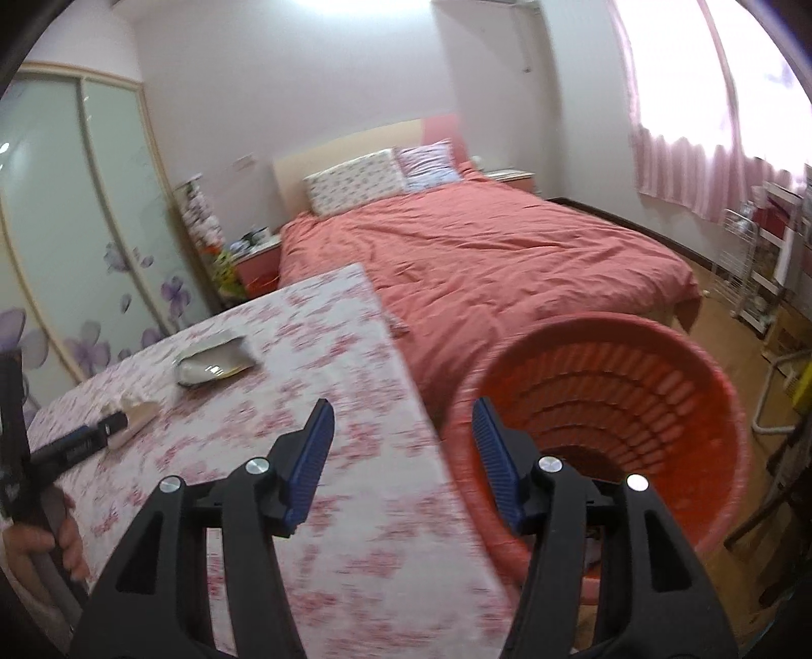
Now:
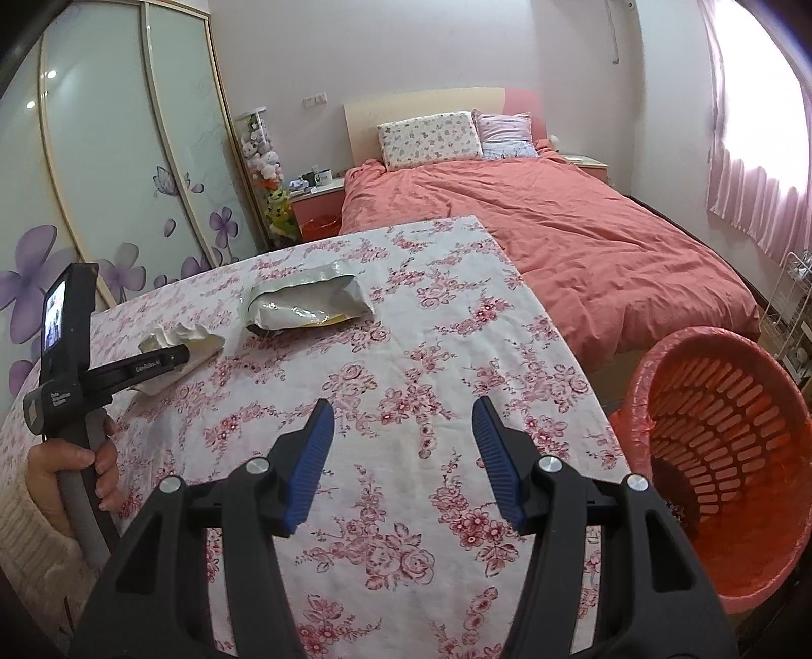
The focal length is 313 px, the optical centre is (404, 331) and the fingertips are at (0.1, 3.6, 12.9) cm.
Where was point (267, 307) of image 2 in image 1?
[187, 369]
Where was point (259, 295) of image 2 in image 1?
[181, 360]
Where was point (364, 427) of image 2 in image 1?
[246, 442]
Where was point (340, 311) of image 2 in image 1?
[238, 364]
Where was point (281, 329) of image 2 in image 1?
[198, 383]
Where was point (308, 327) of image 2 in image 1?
[217, 379]
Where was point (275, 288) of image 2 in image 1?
[190, 354]
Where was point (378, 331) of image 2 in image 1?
[263, 374]
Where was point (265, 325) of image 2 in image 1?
[186, 382]
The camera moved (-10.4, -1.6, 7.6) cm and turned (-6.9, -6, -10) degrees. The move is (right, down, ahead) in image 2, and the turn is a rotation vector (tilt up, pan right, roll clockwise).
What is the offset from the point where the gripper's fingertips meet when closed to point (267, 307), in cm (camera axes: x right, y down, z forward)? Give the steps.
In image 1: (187, 369)
Lens distortion: too large to triangulate
Depth by eye ≈ 25.4 cm
Right of the camera ≈ -12.0 cm
Down from the camera ≈ -2.1 cm
From the fingertips = (right, down, depth) - fingertips = (-12.0, -2.1, 25.4) - (0.1, 3.6, 12.9) = (-12.1, -5.7, 12.5) cm
Would closing now pinch that exact spot? no
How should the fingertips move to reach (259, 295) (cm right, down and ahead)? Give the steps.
In image 1: (181, 360)
Lens distortion: too large to triangulate
Depth by eye ≈ 25.6 cm
Right of the camera ≈ -12.9 cm
Down from the camera ≈ -3.2 cm
From the fingertips = (right, down, depth) - fingertips = (-12.9, -3.2, 25.6) - (0.1, 3.6, 12.9) = (-13.0, -6.8, 12.7) cm
Would closing now pinch that exact spot? no
